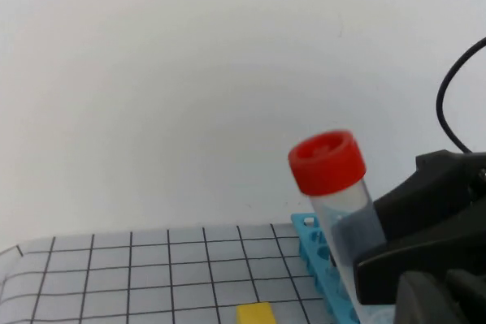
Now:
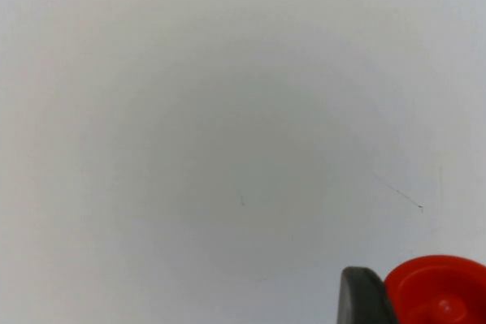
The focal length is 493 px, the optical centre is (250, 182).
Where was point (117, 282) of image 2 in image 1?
[204, 82]
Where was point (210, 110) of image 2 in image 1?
out of view
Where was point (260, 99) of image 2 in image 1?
out of view
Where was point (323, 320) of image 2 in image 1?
[386, 179]
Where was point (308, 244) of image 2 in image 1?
[397, 100]
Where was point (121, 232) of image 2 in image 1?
[219, 32]
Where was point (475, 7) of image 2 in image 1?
out of view
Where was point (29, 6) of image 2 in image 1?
out of view
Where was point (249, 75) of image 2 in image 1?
out of view
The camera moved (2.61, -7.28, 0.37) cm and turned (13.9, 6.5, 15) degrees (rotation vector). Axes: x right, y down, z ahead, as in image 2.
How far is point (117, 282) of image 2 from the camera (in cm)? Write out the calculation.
Match in image 1: (204, 82)
Lens distortion: small
Corrected for the turn = (204, 82) rotated by (-13.9, -6.5, -15) degrees = (139, 224)
Parallax in y = 224 − 282 = -58 px
Pixels from centre = 224 − 182 = 42 px
Depth = (focal length × move down − pixels from centre × move ahead) / parallax = (493 × (-7.28) − 42 × 0.37) / (-58) = (-3589.04 − 15.54) / (-58) = -3604.58 / (-58) = 62.1 cm
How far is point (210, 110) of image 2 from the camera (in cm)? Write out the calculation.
Match in image 1: out of view, so can't triangulate
Estimated depth ≈ 63.4 cm
